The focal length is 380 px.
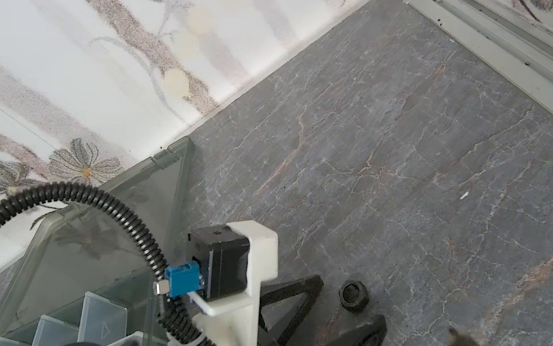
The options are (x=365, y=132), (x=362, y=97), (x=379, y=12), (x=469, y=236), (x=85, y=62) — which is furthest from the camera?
(x=85, y=62)

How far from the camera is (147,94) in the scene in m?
0.574

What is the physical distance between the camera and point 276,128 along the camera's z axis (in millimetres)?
472

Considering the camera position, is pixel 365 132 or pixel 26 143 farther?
pixel 26 143

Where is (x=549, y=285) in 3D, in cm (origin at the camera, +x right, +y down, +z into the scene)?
(18.1, 6.9, 25.0)

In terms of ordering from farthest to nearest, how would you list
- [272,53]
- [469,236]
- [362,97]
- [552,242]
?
[272,53] > [362,97] > [469,236] > [552,242]

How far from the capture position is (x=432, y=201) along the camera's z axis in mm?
321

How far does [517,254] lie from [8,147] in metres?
0.645

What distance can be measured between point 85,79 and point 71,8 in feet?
0.302

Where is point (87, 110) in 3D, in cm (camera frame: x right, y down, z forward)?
(-27.5, -8.8, 56.8)

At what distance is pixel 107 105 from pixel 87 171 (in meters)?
0.121

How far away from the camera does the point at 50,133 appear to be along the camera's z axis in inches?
22.71

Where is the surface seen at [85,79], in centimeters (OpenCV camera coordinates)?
(-26.4, -12.4, 54.0)

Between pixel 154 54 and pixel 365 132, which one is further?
pixel 154 54

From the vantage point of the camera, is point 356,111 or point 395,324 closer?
point 395,324

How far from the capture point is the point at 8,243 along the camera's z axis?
679 millimetres

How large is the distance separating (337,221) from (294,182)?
0.072 metres

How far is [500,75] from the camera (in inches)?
13.59

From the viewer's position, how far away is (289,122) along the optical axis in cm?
46.8

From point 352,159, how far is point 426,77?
11.3 centimetres

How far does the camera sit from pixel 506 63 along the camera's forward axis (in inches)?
13.82

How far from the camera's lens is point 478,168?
12.31 inches

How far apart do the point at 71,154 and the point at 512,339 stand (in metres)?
0.602
